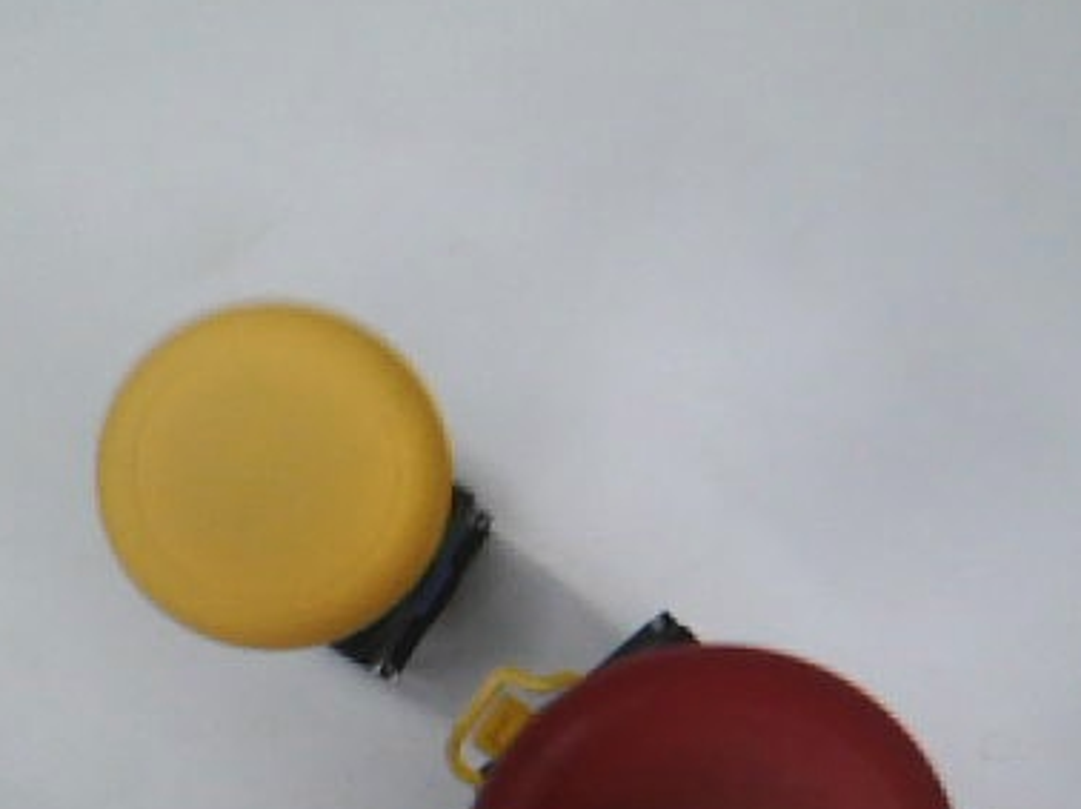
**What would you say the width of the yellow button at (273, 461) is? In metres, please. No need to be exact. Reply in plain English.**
The yellow button at (273, 461) is approximately 0.04 metres in width.

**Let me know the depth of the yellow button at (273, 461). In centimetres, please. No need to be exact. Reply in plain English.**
Relative to the camera, the yellow button at (273, 461) sits at a depth of 16 centimetres.

